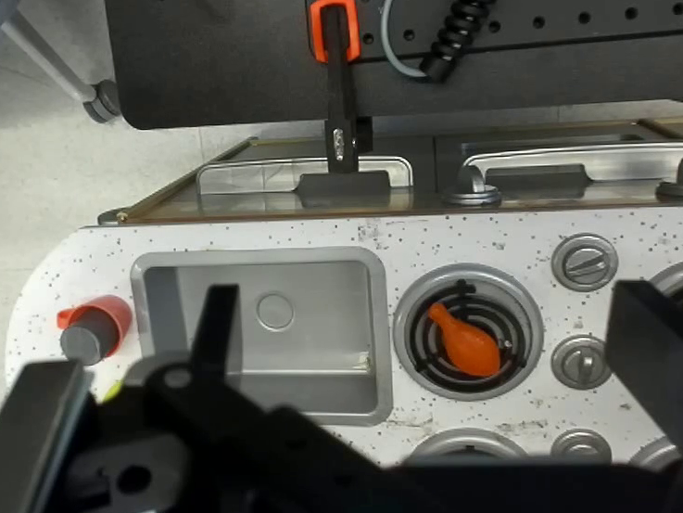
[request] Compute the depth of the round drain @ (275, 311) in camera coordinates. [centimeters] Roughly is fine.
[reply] Its depth is about 73cm.
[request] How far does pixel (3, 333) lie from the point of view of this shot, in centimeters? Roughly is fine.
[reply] 135cm, roughly.
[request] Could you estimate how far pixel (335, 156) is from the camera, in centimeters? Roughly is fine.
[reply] 41cm.
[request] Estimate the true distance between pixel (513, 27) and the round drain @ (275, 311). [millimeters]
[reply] Around 420mm.
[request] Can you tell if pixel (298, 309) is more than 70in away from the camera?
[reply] No
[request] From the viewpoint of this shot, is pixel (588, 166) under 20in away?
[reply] No
